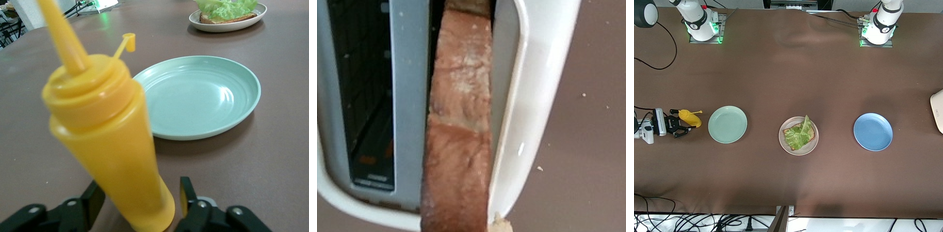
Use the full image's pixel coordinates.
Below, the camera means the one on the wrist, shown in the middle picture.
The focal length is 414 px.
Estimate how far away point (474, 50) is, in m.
0.131
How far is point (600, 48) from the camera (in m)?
0.332
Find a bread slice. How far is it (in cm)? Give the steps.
Location: (460, 198)
Edge pixels: (424, 152), (490, 156)
Size in pixels = sqrt((490 - 424)^2 + (156 - 152)^2) = 66 px
True size ≈ 1.8 cm
Distance from the camera = focal length * true size / size in pixels = 414 * 1.8 / 66 = 11.3 cm
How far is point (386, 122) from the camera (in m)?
0.251
